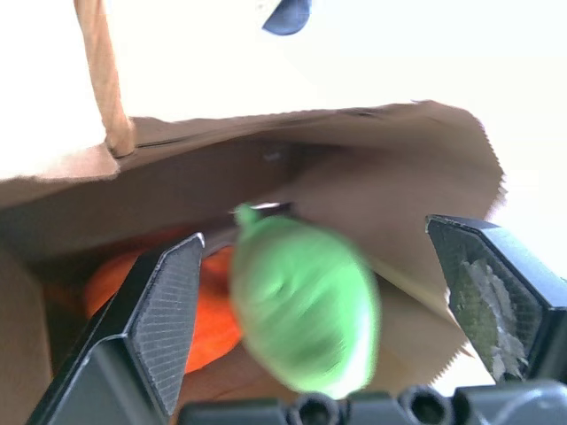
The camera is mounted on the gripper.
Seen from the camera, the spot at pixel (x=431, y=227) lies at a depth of 108 millimeters.
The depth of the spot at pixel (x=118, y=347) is 61 millimeters.
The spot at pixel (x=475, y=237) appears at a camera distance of 82 millimeters.
